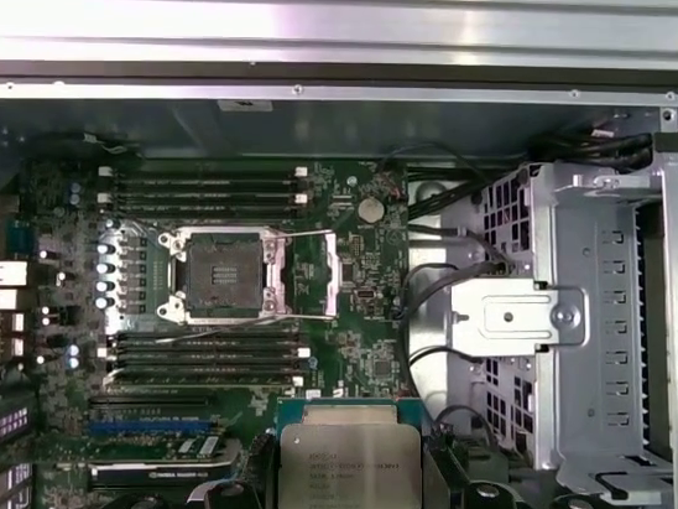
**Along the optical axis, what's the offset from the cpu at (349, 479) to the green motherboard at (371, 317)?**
23.8 centimetres

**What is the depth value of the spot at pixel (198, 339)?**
37.1 centimetres

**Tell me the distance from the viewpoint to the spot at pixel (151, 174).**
37.7 centimetres

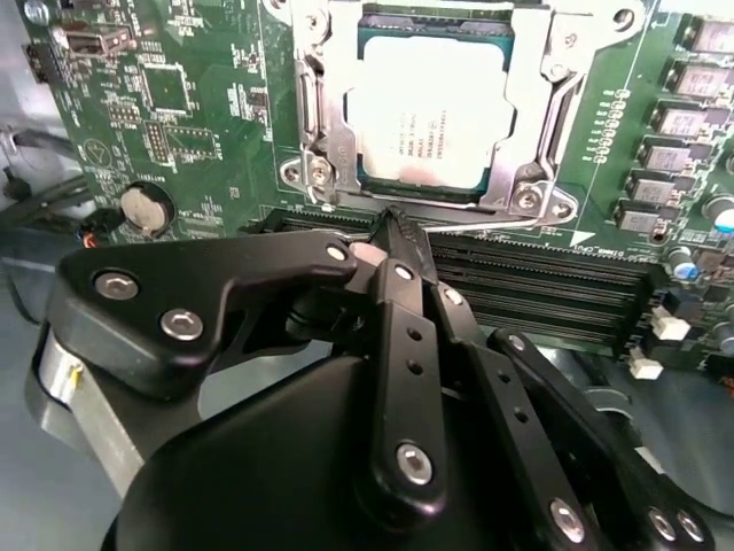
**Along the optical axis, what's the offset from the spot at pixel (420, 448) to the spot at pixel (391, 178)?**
8.3 centimetres

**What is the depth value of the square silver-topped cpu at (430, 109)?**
13.4 centimetres

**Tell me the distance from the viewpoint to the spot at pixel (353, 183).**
15.6 centimetres

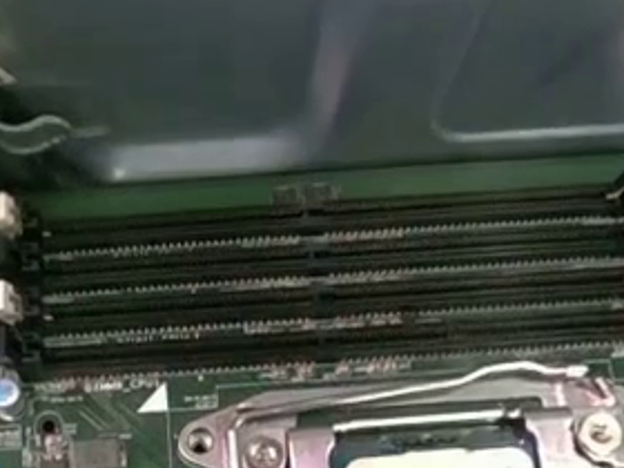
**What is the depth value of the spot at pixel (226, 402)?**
18.8 centimetres

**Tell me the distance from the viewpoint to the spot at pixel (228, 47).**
17.7 centimetres

